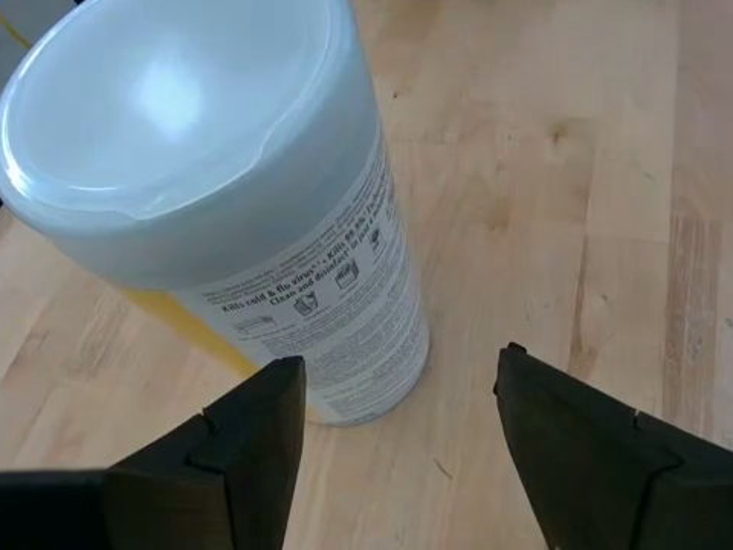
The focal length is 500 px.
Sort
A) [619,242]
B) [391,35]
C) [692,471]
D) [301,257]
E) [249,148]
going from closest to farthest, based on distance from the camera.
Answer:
[692,471], [249,148], [301,257], [619,242], [391,35]

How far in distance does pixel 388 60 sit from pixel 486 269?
0.22 metres

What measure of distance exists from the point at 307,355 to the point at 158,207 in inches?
3.47

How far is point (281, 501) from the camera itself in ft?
0.28

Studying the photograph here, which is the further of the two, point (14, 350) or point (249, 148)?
point (14, 350)

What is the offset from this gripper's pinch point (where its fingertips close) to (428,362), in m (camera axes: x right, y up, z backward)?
(0.029, -0.032, -0.183)

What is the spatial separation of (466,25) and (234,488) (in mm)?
444

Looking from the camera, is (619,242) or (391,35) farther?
(391,35)

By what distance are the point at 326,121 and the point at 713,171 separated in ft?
0.99

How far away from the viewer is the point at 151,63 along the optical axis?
13.4 cm

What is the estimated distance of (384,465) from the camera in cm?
27.0

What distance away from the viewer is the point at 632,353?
27.2cm

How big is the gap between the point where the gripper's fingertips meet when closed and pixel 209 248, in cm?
5.3

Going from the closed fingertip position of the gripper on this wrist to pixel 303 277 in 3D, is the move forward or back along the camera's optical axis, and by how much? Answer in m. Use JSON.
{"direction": "forward", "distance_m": 0.034}

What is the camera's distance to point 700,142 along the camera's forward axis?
32.5 centimetres

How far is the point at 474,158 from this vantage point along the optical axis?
0.35 meters

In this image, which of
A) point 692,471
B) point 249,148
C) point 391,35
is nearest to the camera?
point 692,471

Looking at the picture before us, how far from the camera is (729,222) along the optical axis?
29.6cm

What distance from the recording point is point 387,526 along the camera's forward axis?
0.26m

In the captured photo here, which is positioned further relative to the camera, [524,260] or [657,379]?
[524,260]

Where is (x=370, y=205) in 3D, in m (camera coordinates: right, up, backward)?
(0.001, 0.021, -0.151)

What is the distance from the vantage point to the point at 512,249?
31.6 centimetres

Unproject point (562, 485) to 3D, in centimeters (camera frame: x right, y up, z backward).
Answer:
(3.1, -3.3, -7.8)

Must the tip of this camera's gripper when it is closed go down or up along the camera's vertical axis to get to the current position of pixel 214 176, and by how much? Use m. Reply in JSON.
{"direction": "up", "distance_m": 0.043}

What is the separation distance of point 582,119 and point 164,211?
0.33 meters

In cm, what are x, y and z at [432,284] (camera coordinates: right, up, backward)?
(4.2, -0.6, -31.5)

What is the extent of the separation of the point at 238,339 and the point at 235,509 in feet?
0.34
